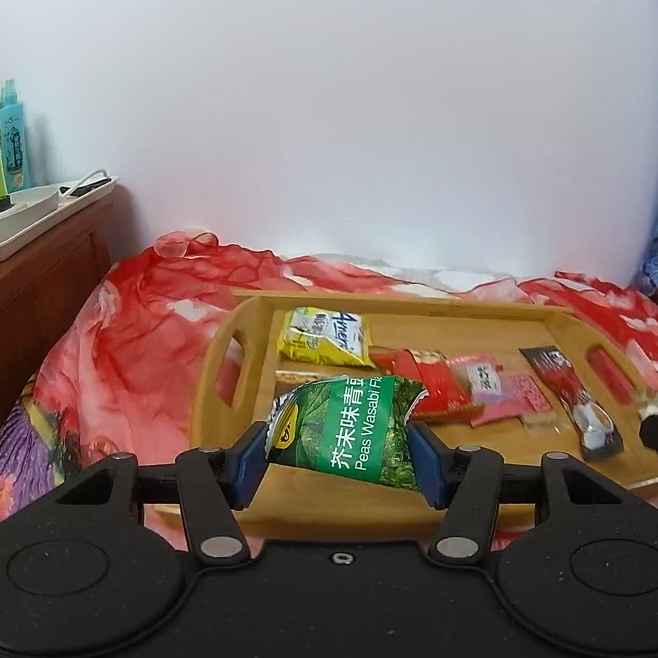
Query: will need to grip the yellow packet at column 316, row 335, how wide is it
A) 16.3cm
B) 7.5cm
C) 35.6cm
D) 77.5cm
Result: B
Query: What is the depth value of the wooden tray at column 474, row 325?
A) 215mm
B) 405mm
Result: B
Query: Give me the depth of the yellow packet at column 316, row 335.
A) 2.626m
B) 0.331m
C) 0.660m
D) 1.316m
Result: B
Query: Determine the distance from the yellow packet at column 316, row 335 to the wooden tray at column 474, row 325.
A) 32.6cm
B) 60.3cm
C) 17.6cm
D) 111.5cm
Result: C
